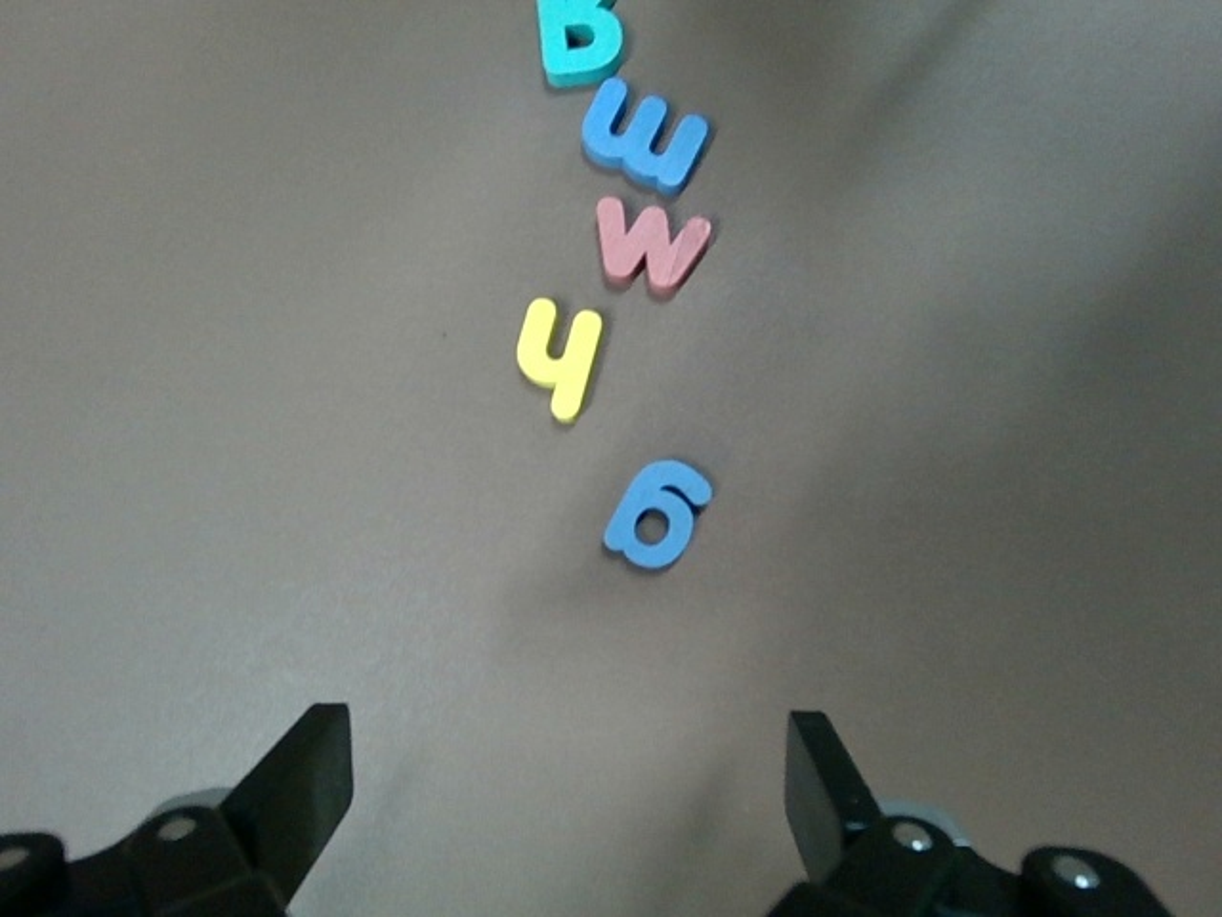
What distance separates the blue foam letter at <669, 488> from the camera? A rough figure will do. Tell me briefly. The blue foam letter at <669, 488> sits about 226 mm away.
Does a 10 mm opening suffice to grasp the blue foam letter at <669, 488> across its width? Nope.
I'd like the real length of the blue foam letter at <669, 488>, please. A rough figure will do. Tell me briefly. 34 mm or so.
